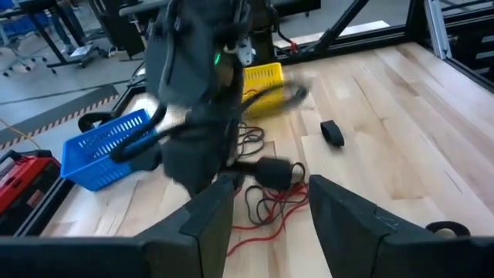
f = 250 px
how far left-right is the blue basket at pixel (89, 169) relative to the hand
Measure in m. Round it.
0.26 meters left

In gripper-forward terms, how far away is the blue basket at pixel (89, 169) from the tips? Measure in m. Round it.
0.24 meters

